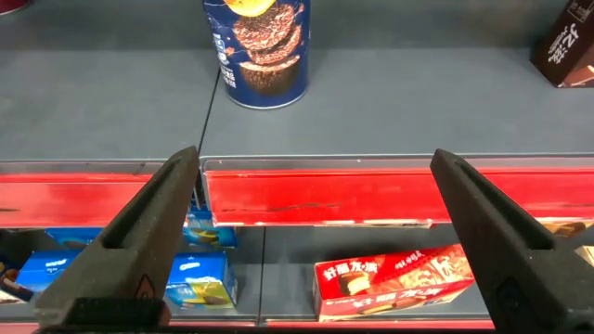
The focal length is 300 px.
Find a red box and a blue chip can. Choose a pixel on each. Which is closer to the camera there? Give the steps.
Red box: at (366, 286), depth ≈ 45.1 cm
Blue chip can: at (261, 27), depth ≈ 19.5 cm
Depths: 19.5 < 45.1
Closer to the camera: blue chip can
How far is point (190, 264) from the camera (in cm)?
45.7
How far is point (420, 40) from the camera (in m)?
0.299
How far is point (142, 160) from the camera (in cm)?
20.5
